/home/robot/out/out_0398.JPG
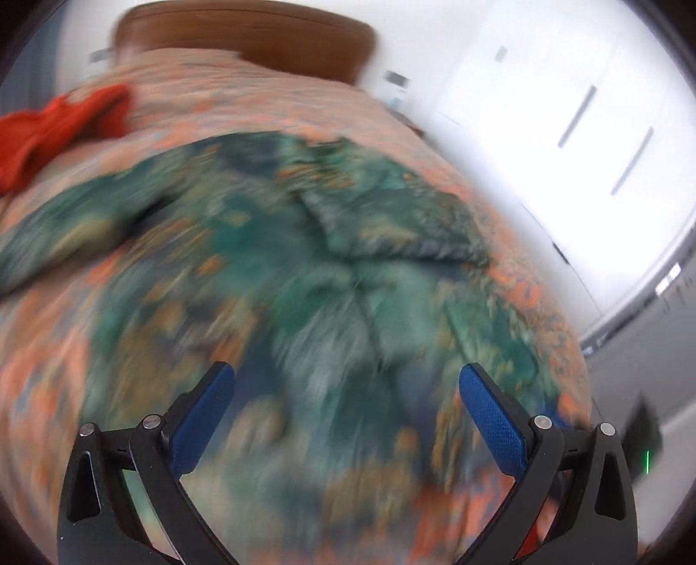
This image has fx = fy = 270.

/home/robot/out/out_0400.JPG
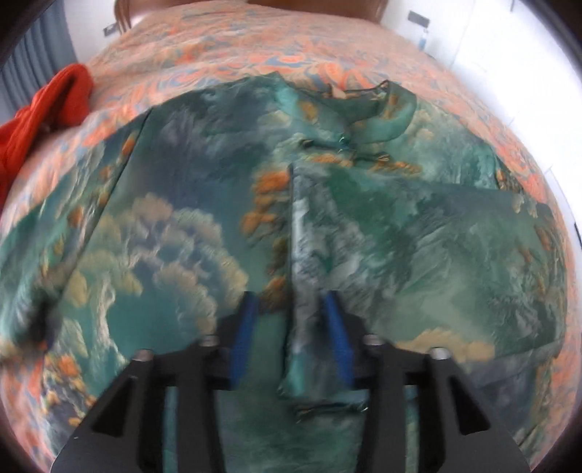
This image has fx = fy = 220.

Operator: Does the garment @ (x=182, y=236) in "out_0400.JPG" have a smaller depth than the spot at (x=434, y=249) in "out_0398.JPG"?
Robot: yes
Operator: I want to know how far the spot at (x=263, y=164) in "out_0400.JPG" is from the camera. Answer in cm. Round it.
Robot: ~13 cm
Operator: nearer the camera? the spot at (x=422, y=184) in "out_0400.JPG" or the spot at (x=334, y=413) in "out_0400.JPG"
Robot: the spot at (x=334, y=413) in "out_0400.JPG"
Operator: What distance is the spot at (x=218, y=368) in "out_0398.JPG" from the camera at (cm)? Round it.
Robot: ~10 cm
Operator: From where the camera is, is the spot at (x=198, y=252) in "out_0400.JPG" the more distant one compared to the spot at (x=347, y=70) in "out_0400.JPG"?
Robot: no
